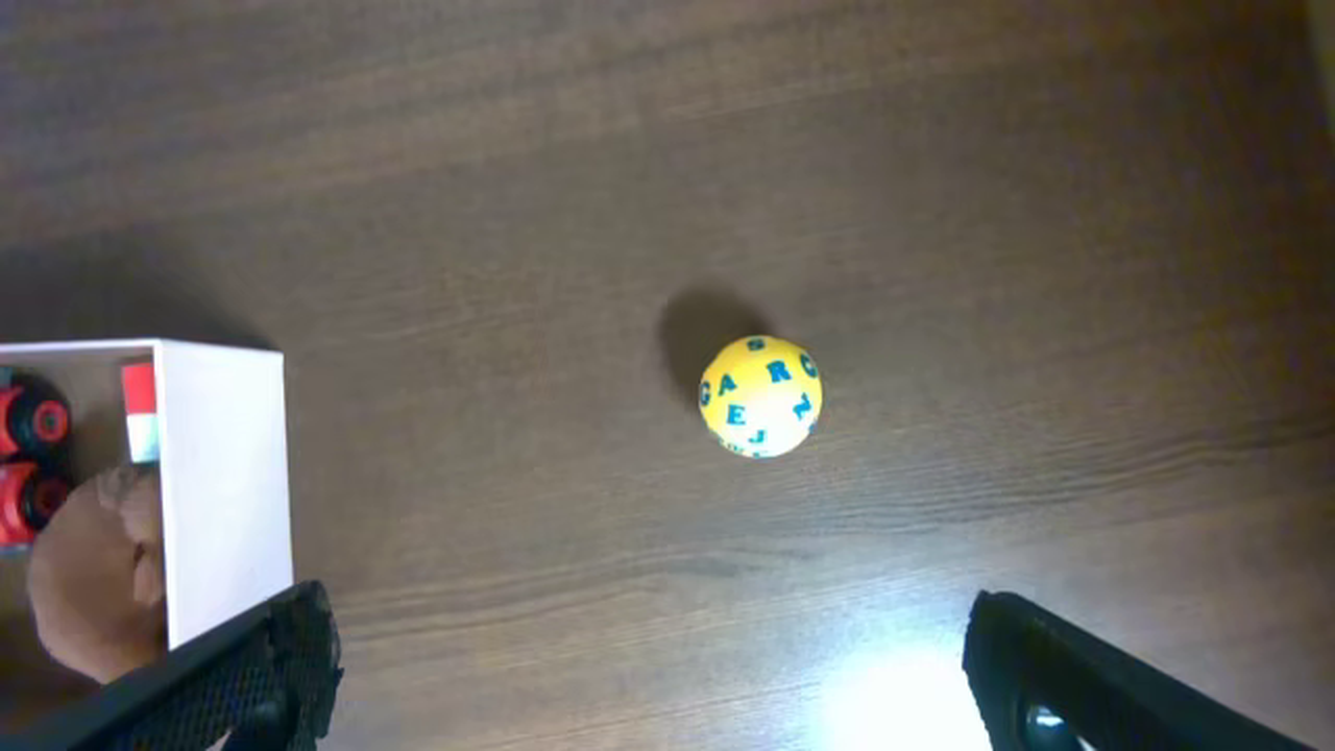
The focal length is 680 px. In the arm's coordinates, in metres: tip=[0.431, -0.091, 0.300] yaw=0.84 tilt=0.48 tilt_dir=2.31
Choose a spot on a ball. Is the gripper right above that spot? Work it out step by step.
Ball: pixel (762, 376)
Spot straight below the gripper: (637, 459)
Error right in the picture ≈ 0.062 m
Error up in the picture ≈ 0.046 m
Picture right, in the arm's axes = (cos(yaw), sin(yaw)) = (cos(0.84), sin(0.84)) = (0.667, 0.745)
Picture up, in the arm's axes = (-sin(yaw), cos(yaw)) = (-0.745, 0.667)
Move = error right × picture right + error up × picture up = 0.062 × (0.667, 0.745) + 0.046 × (-0.745, 0.667) = (0.007, 0.077) m
Goal = tip + move = (0.431, -0.091) + (0.007, 0.077) = (0.438, -0.014) m
Length of the move = √(0.007² + 0.077²) = 0.077 m
Lined up (within 0.02 m)? 0.077 ≥ 0.02, so no
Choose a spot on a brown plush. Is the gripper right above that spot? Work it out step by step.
Brown plush: pixel (94, 566)
Spot straight below the gripper: (637, 459)
Error right in the picture ≈ -0.261 m
Error up in the picture ≈ -0.047 m
Picture right, in the arm's axes = (cos(yaw), sin(yaw)) = (cos(0.84), sin(0.84)) = (0.667, 0.745)
Picture up, in the arm's axes = (-sin(yaw), cos(yaw)) = (-0.745, 0.667)
Move = error right × picture right + error up × picture up = -0.261 × (0.667, 0.745) + (-0.047) × (-0.745, 0.667) = (-0.139, -0.226) m
Goal = tip + move = (0.431, -0.091) + (-0.139, -0.226) = (0.292, -0.317) m
Length of the move = √((-0.139)² + (-0.226)²) = 0.265 m
Lined up (within 0.02 m)? 0.265 ≥ 0.02, so no
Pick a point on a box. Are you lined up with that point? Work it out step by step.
Box: pixel (220, 382)
Spot straight below the gripper: (637, 459)
Error right in the picture ≈ -0.202 m
Error up in the picture ≈ 0.042 m
Picture right, in the arm's axes = (cos(yaw), sin(yaw)) = (cos(0.84), sin(0.84)) = (0.667, 0.745)
Picture up, in the arm's axes = (-sin(yaw), cos(yaw)) = (-0.745, 0.667)
Move = error right × picture right + error up × picture up = -0.202 × (0.667, 0.745) + 0.042 × (-0.745, 0.667) = (-0.166, -0.122) m
Goal = tip + move = (0.431, -0.091) + (-0.166, -0.122) = (0.265, -0.213) m
Length of the move = √((-0.166)² + (-0.122)²) = 0.206 m
Lined up (within 0.02 m)? 0.206 ≥ 0.02, so no
